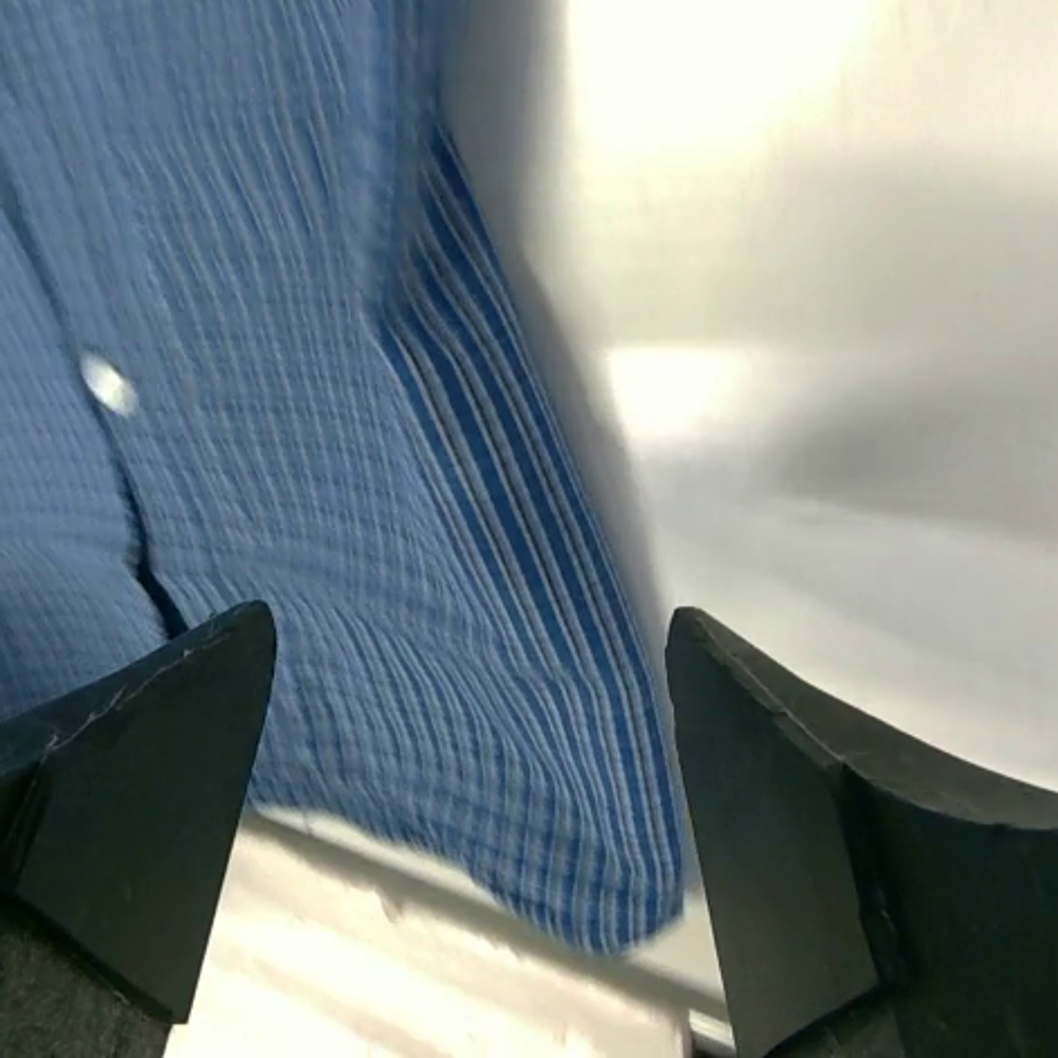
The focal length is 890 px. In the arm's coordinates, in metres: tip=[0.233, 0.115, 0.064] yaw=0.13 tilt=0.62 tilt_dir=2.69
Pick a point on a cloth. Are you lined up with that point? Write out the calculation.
Cloth: at (133, 261)
Spot straight below the gripper: (574, 519)
Gap right in the image ≈ -0.122 m
Gap up in the image ≈ 0.035 m
Image right, in the arm's axes = (cos(yaw), sin(yaw)) = (cos(0.13), sin(0.13)) = (0.992, 0.130)
Image up, in the arm's axes = (-sin(yaw), cos(yaw)) = (-0.130, 0.992)
Move = gap right × image right + gap up × image up = -0.122 × (0.992, 0.130) + 0.035 × (-0.130, 0.992) = (-0.126, 0.019) m
New position = tip + move = (0.233, 0.115) + (-0.126, 0.019) = (0.107, 0.134) m
Distance to move = √((-0.126)² + 0.019²) = 0.127 m
Lined up (within 0.02 m)? 0.127 ≥ 0.02, so no
